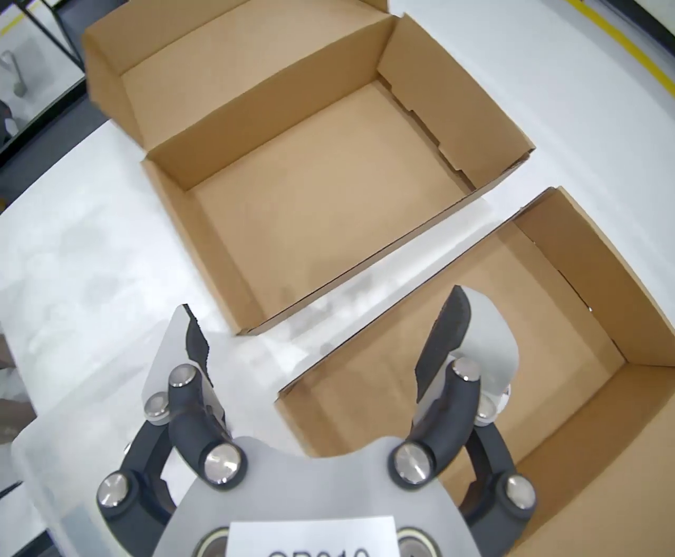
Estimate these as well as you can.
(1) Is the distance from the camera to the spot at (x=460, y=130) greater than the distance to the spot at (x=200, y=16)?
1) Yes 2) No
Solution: 2
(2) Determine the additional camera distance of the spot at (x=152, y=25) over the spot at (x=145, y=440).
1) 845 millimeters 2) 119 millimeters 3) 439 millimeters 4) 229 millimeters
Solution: 4
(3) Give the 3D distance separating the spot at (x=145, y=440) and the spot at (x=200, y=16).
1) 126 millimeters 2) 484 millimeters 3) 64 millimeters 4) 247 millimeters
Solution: 2
